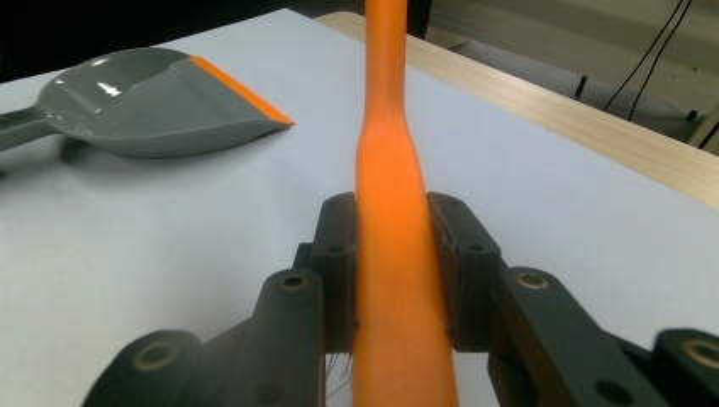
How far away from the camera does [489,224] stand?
0.222 metres

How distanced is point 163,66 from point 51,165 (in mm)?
149

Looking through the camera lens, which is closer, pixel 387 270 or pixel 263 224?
pixel 387 270

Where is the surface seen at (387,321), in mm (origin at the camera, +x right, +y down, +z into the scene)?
(6, 25, 79)

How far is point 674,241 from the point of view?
211mm

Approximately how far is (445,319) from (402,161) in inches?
1.72

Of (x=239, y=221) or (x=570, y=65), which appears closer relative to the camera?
(x=239, y=221)

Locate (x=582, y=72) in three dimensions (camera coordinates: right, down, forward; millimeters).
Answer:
(740, -431, 1209)

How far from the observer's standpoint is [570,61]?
4.010ft

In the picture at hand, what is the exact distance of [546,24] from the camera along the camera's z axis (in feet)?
4.009

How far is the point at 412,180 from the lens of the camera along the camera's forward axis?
100mm

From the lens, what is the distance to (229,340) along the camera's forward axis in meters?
0.068

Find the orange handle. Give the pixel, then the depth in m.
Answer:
[390, 211], 0.094 m

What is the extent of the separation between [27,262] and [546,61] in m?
1.469

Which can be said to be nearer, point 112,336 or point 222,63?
point 112,336

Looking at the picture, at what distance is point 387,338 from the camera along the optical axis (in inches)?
3.01

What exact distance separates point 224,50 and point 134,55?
0.306ft

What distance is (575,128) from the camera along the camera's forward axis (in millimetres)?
327
